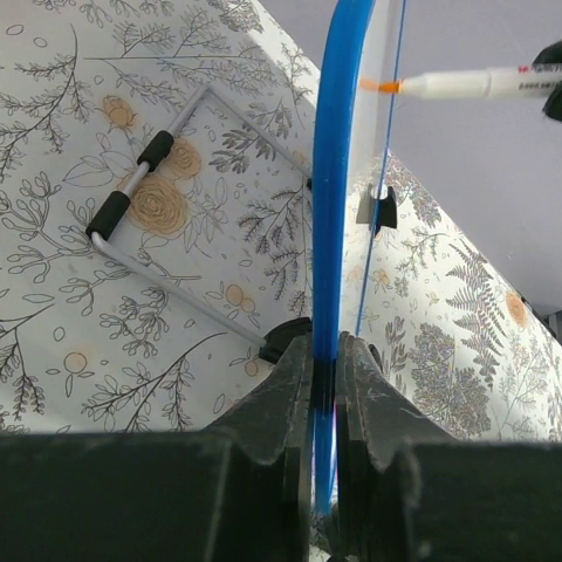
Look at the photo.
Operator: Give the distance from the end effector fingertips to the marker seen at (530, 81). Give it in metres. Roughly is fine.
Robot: 0.10
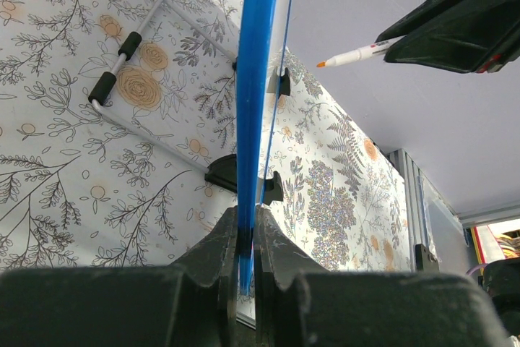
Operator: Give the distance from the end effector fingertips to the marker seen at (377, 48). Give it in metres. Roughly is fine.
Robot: 0.19
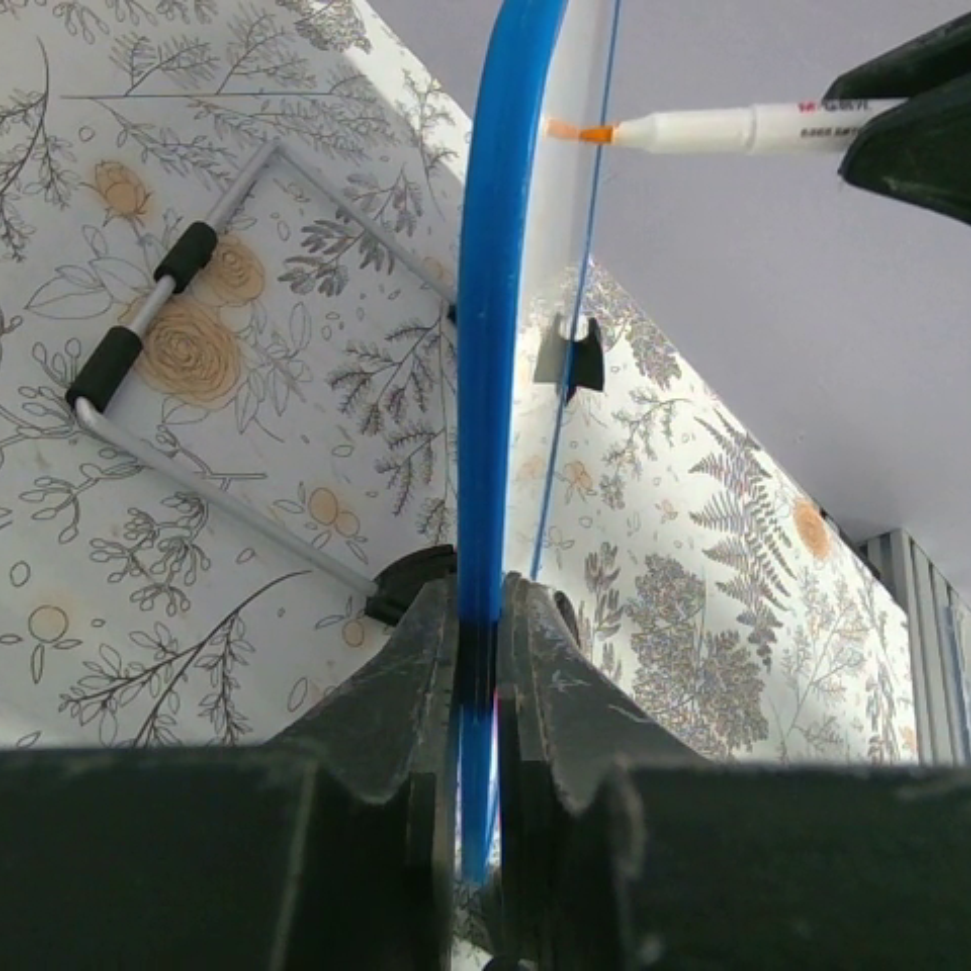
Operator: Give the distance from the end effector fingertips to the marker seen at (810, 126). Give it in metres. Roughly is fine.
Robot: 0.12
